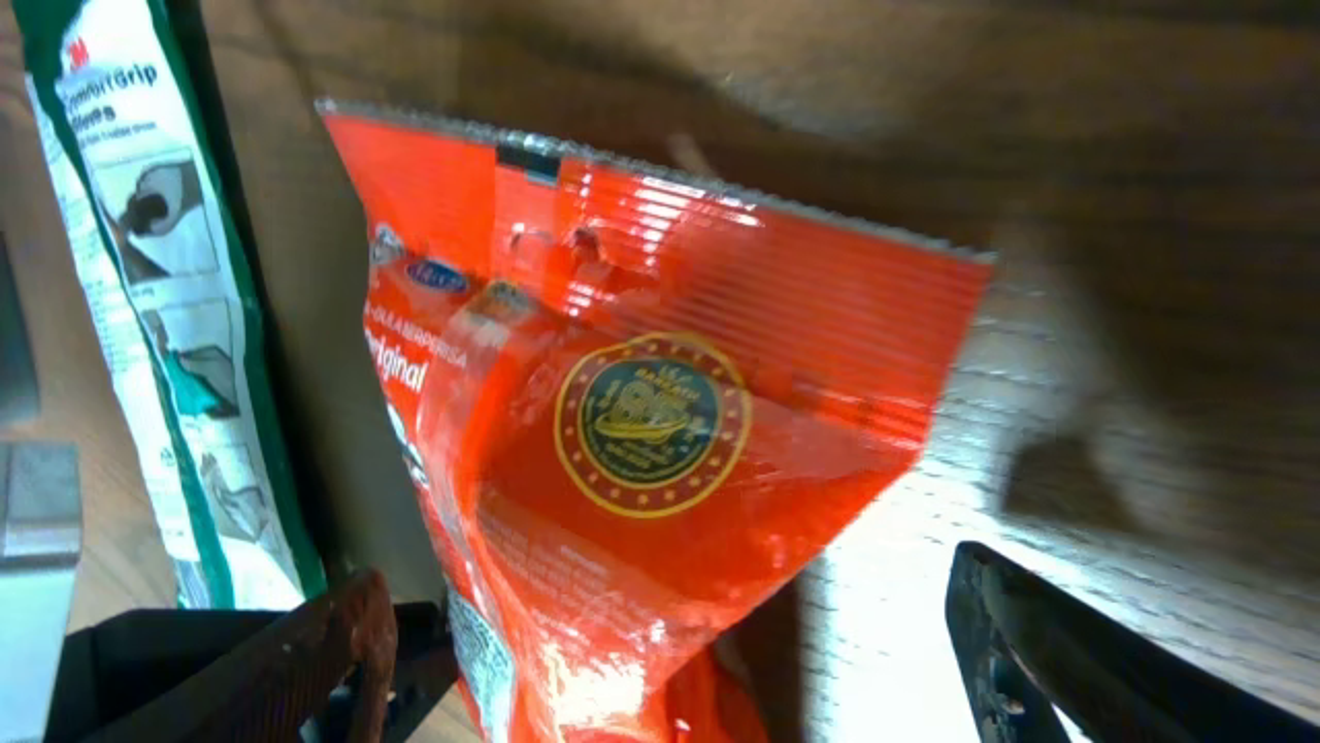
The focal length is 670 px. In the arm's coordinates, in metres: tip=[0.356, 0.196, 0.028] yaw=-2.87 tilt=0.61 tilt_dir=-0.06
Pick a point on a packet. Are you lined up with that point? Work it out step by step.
Packet: at (663, 341)
Spot straight below the gripper: (652, 614)
Gap right in the image: about -0.009 m
Gap up in the image: about 0.036 m
Image right, in the arm's axes = (cos(yaw), sin(yaw)) = (cos(-2.87), sin(-2.87)) = (-0.963, -0.268)
Image up, in the arm's axes = (-sin(yaw), cos(yaw)) = (0.268, -0.963)
Move = gap right * image right + gap up * image up = -0.009 * (-0.963, -0.268) + 0.036 * (0.268, -0.963) = (0.018, -0.032) m
New position = tip + move = (0.356, 0.196) + (0.018, -0.032) = (0.374, 0.164) m
Length of the move = sqrt(0.018^2 + (-0.032)^2) = 0.037 m
Lined up (within 0.02 m)? 0.037 >= 0.02, so no
